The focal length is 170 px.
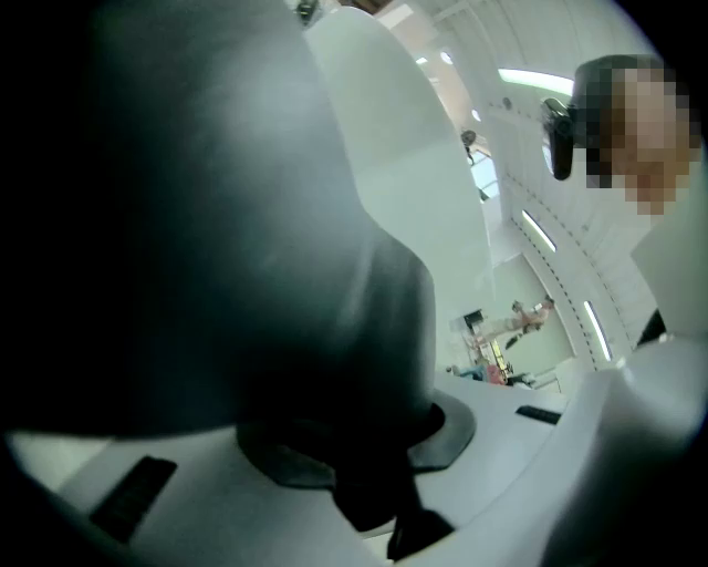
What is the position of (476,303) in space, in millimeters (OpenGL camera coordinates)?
(766, -137, -904)

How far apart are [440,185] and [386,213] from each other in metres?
0.13

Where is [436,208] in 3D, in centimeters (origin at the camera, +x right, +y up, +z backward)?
(19.2, 16.9, -34.5)

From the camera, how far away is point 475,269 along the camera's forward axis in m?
0.58

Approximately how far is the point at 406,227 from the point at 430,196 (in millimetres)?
93

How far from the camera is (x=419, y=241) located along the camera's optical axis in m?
0.43

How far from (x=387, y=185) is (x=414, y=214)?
3.91 inches

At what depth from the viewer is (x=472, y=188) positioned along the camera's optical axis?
11.79 inches

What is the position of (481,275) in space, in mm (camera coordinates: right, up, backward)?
(555, 29, -620)

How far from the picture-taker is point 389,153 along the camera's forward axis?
0.802 ft

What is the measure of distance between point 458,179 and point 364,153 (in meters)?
0.20

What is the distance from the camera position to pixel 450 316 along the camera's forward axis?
1004mm

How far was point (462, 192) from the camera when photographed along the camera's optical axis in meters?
0.31

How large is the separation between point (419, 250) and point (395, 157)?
27.3 centimetres

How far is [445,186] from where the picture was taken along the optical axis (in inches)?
11.74

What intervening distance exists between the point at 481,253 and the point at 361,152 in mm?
516

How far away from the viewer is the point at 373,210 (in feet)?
1.13

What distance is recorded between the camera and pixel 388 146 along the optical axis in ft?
0.77
